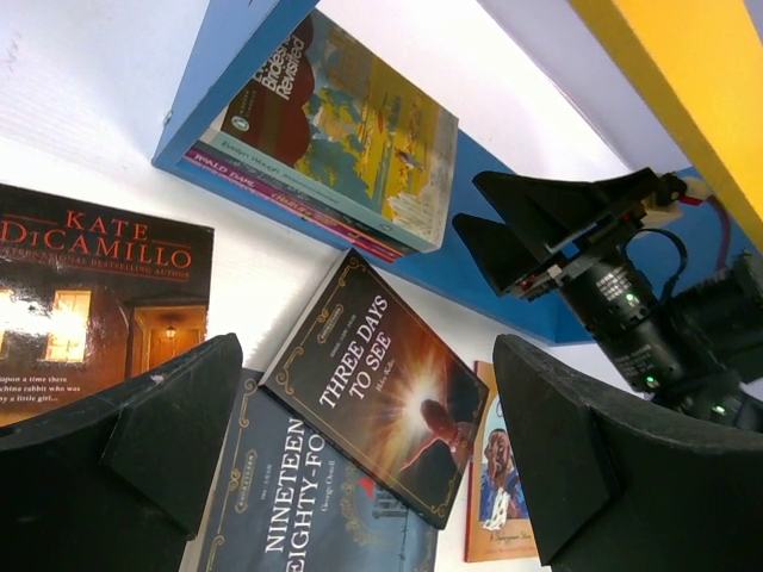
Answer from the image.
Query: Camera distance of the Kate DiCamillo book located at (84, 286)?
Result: The depth is 0.265 meters.
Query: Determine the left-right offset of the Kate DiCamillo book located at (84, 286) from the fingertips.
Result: Should be 0.167 meters left.
